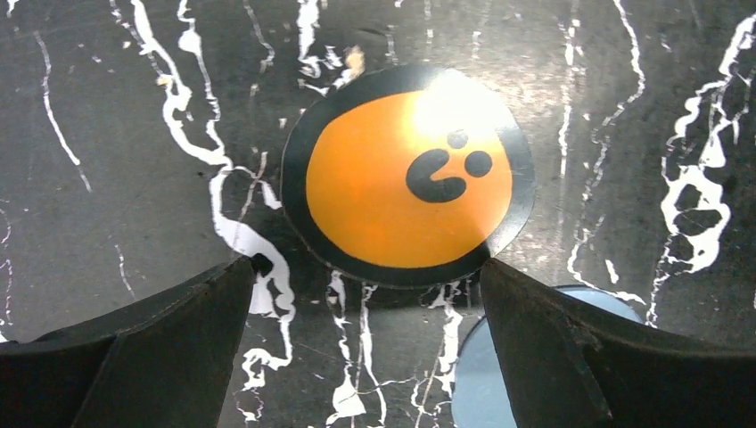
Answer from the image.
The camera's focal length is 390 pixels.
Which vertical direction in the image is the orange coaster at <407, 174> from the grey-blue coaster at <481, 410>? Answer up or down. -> up
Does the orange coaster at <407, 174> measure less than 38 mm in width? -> no
